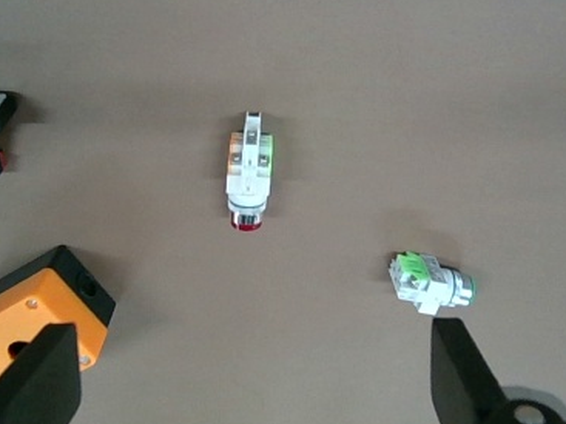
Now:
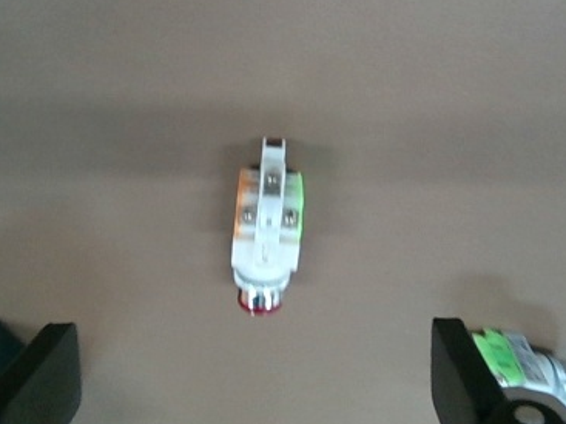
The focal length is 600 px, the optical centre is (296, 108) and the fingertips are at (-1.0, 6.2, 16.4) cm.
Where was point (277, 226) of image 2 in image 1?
[255, 165]
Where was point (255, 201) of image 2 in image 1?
[240, 149]
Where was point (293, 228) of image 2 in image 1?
[266, 167]
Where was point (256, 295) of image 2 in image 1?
[243, 215]
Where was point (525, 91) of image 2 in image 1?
[418, 79]
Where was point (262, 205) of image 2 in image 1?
[245, 151]
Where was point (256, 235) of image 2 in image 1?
[242, 171]
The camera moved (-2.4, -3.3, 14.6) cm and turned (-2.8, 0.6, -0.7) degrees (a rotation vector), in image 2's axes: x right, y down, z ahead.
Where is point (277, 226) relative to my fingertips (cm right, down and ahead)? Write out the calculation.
In image 1: (255, 165)
Lens distortion: small
Without the rotation = (255, 165) rotated by (2.8, -0.6, 0.7) degrees = (248, 135)
Disparity in y = 135 - 226 = -91 px
Pixels from centre = 135 - 108 = 27 px
Depth = (focal length * move down - pixels from centre * move ahead) / disparity = (600 * (-3.3) - 27 * 14.6) / (-91) = (-1980 - 394.2) / (-91) = -2374.2 / (-91) = 26.1 cm
Right of the camera = (x - centre x) * depth / focal length = (277 - 296) * 26.1 / 600 = -0.8 cm
Down from the camera = (y - centre y) * depth / focal length = (226 - 108) * 26.1 / 600 = 5.1 cm
Offset = (right, down, depth) - fingertips = (-0.8, 5.1, 26.1) - (-1.0, 6.2, 16.4) = (0.2, -1.1, 9.7) cm
Is that point where the fingertips would close? no
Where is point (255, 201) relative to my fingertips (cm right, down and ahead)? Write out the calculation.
In image 1: (240, 149)
Lens distortion: small
Without the rotation = (240, 149) rotated by (2.8, -0.6, 0.7) degrees = (233, 119)
Disparity in y = 119 - 201 = -82 px
Pixels from centre = 119 - 108 = 11 px
Depth = (focal length * move down - pixels from centre * move ahead) / disparity = (600 * (-3.3) - 11 * 14.6) / (-82) = (-1980 - 160.6) / (-82) = -2140.6 / (-82) = 26.1 cm
Right of the camera = (x - centre x) * depth / focal length = (255 - 296) * 26.1 / 600 = -1.8 cm
Down from the camera = (y - centre y) * depth / focal length = (201 - 108) * 26.1 / 600 = 4.0 cm
Offset = (right, down, depth) - fingertips = (-1.8, 4.0, 26.1) - (-1.0, 6.2, 16.4) = (-0.8, -2.2, 9.7) cm
Is that point where the fingertips would close? no
